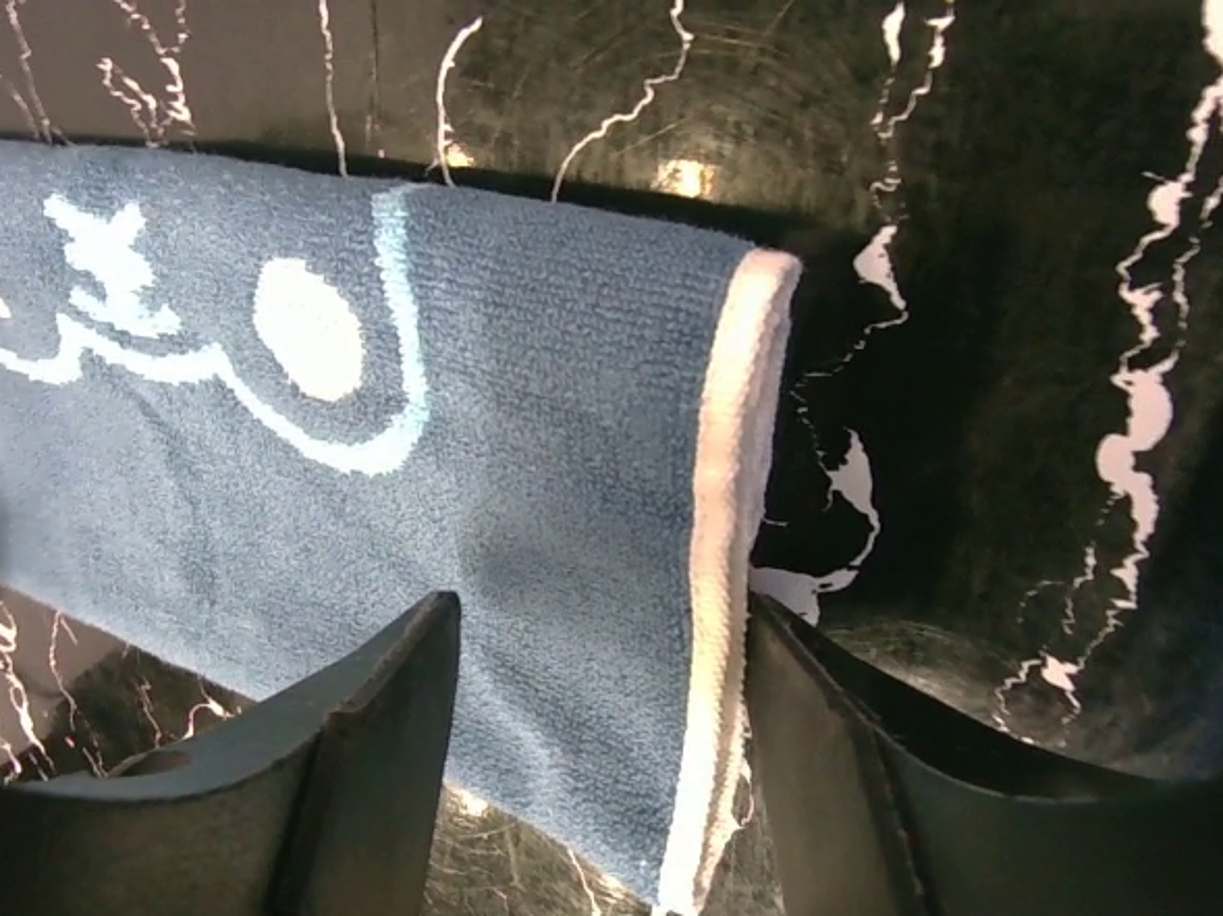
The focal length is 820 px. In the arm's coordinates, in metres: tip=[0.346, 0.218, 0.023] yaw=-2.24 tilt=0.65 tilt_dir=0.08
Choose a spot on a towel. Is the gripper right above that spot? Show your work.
Towel: pixel (256, 406)
Going straight down, the gripper lands at: (598, 613)
Gap right in the image: about -0.075 m
Gap up in the image: about 0.031 m
Image right, in the arm's axes = (cos(yaw), sin(yaw)) = (cos(-2.24), sin(-2.24)) = (-0.620, -0.784)
Image up, in the arm's axes = (-sin(yaw), cos(yaw)) = (0.784, -0.620)
Move = gap right * image right + gap up * image up = -0.075 * (-0.620, -0.784) + 0.031 * (0.784, -0.620) = (0.071, 0.040) m
Target = tip + move = (0.346, 0.218) + (0.071, 0.040) = (0.417, 0.258) m
Length of the move = sqrt(0.071^2 + 0.040^2) = 0.081 m
Lined up (within 0.02 m)? 0.081 >= 0.02, so no
